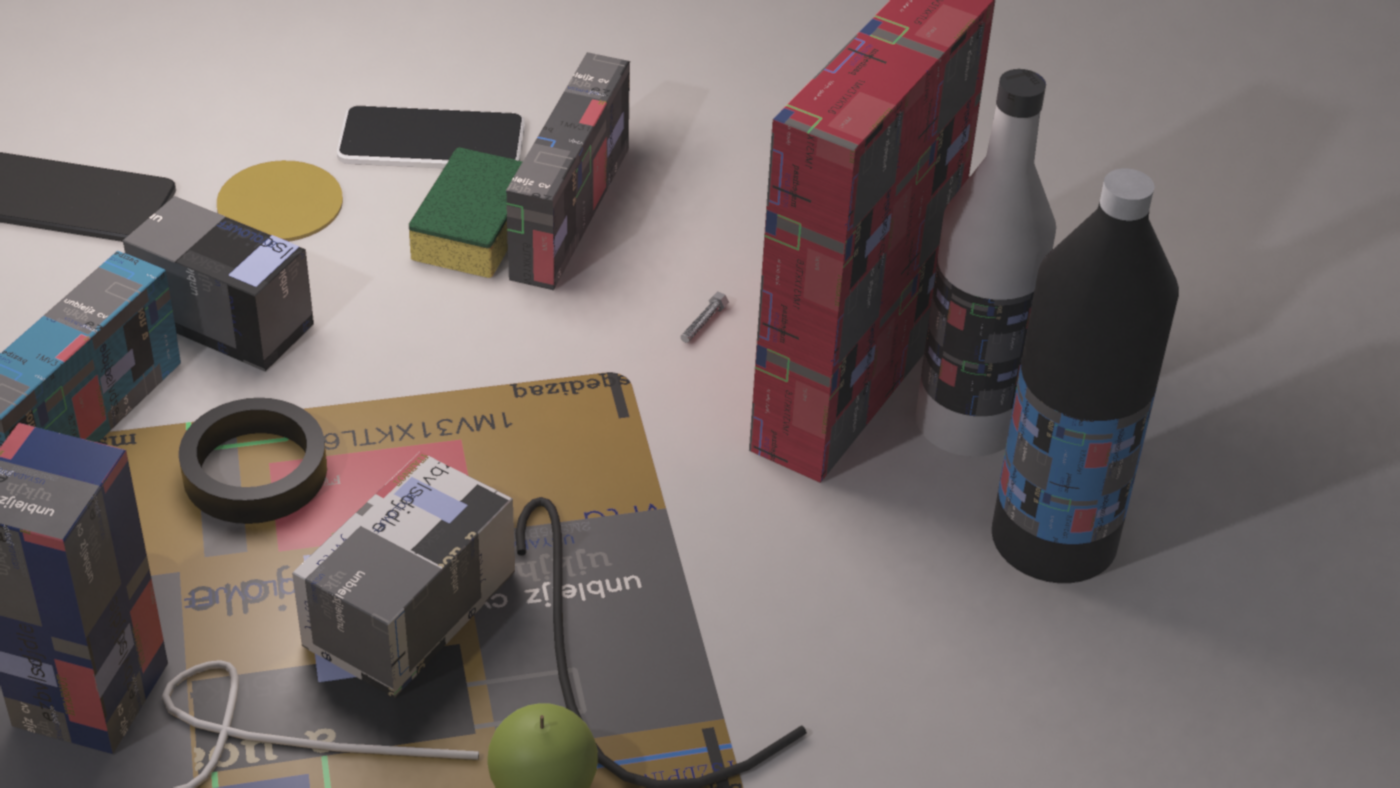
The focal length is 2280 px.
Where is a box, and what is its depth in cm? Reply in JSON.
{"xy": [228, 281], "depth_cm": 162.7}
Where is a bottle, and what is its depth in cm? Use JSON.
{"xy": [1086, 389], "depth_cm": 142.3}
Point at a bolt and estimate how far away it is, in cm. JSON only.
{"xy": [705, 315], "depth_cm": 171.8}
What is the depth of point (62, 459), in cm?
132.5
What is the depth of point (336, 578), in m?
1.43
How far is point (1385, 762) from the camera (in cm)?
144.8
